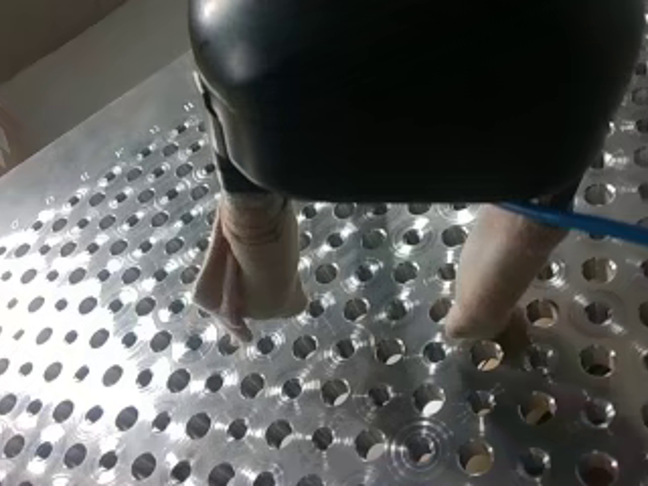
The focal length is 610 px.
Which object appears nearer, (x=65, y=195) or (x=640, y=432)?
(x=640, y=432)

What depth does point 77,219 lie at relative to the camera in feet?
0.923

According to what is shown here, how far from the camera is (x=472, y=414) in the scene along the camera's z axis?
158 mm

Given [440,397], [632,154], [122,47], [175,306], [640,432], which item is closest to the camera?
[640,432]

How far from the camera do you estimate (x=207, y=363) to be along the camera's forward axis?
0.202 meters

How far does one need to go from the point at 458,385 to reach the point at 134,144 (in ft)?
0.681

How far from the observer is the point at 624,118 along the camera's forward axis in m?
0.200

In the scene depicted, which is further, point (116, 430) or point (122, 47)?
point (122, 47)

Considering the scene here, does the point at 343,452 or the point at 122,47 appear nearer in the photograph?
the point at 343,452

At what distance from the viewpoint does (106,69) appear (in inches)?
78.28

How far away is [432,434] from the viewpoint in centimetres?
15.9

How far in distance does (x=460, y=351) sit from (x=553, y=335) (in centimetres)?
2.5

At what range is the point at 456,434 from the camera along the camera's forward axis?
0.512ft

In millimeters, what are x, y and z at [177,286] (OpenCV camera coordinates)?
(-54, 16, 230)

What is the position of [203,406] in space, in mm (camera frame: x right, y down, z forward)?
(-37, 51, 192)

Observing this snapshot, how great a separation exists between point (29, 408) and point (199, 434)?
0.074m

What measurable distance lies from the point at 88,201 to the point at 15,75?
225.6cm

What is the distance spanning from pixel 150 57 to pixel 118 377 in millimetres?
1871

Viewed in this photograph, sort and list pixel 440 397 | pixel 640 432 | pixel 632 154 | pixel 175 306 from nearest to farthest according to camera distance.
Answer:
pixel 640 432 → pixel 440 397 → pixel 632 154 → pixel 175 306

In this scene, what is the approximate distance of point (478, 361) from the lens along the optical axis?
167 mm

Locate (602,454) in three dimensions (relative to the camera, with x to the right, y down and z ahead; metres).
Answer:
(0.065, 0.049, 0.140)

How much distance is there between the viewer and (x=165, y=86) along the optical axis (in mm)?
329

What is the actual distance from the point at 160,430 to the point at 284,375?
43 millimetres
